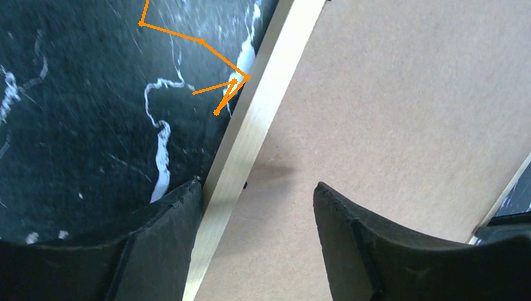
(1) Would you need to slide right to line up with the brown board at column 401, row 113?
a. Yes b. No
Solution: a. Yes
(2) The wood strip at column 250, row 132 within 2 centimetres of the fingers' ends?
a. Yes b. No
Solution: b. No
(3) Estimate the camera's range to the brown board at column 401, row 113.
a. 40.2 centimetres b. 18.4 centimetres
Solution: b. 18.4 centimetres
